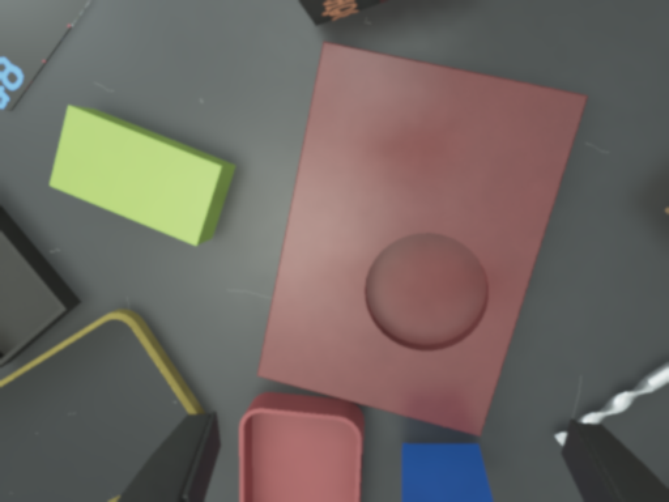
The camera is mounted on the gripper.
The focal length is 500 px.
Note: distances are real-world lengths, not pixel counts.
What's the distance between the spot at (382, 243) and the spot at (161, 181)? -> around 0.08 metres
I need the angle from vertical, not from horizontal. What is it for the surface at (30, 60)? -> around 90°
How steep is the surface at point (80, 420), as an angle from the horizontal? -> around 0°
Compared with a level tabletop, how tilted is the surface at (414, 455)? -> around 90°
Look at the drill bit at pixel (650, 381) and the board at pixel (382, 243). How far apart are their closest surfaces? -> around 0.03 metres
